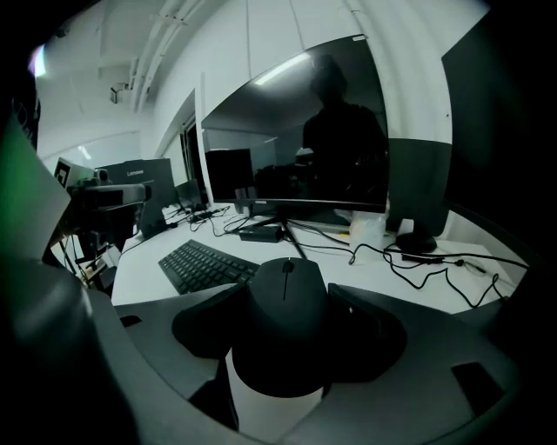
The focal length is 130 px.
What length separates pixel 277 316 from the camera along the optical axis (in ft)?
0.227

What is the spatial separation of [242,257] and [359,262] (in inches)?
10.76

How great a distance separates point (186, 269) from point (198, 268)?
0.117ft

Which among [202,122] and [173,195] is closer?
[202,122]

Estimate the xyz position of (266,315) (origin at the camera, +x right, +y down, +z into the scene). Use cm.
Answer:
(-1.1, 5.9, 7.1)

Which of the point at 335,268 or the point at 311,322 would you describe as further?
the point at 335,268

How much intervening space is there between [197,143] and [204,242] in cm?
153.4

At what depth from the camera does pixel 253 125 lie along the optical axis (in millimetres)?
301

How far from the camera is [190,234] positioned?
0.507 m

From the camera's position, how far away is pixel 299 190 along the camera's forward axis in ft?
0.984

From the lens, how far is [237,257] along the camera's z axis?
270 millimetres

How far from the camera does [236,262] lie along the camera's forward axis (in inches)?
10.06

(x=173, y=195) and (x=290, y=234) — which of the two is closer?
(x=290, y=234)

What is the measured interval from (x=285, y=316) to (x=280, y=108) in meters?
0.360

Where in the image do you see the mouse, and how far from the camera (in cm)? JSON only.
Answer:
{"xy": [283, 322], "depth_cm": 6.6}

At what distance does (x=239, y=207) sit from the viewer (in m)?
0.614

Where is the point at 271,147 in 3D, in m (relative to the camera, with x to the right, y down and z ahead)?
(-0.032, -0.181, 0.299)

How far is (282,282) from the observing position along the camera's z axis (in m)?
0.090
